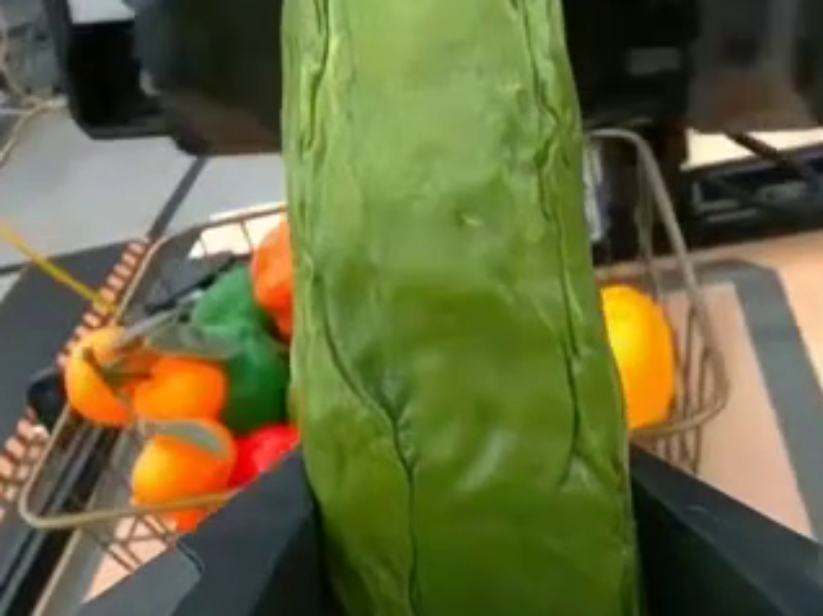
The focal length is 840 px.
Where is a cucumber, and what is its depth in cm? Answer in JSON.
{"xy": [461, 418], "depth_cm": 7.8}
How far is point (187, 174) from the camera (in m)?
3.162
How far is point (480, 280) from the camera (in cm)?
7.7
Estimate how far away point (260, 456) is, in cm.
36.0
